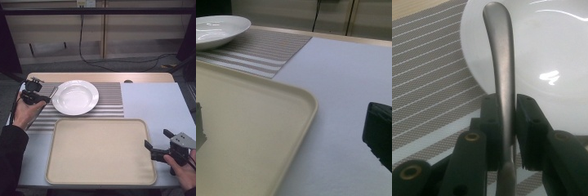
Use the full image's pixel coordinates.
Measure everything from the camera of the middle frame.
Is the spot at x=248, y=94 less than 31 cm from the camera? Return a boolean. True
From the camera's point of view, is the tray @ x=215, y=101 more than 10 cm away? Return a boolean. True
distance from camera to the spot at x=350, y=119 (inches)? About 8.2 in from the camera.
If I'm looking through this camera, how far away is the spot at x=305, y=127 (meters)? The depth is 0.178 m.
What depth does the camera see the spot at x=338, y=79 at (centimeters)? Close to 27.4 cm.
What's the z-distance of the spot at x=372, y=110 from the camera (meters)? Around 0.093 m.
